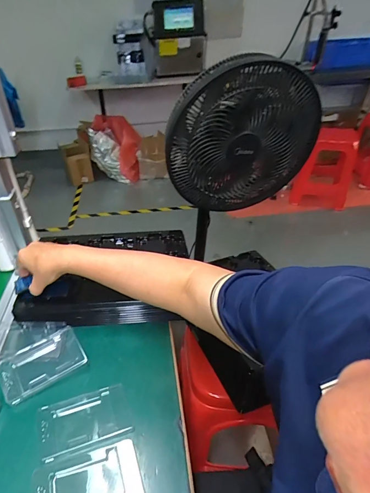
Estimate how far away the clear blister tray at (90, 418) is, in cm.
44.1
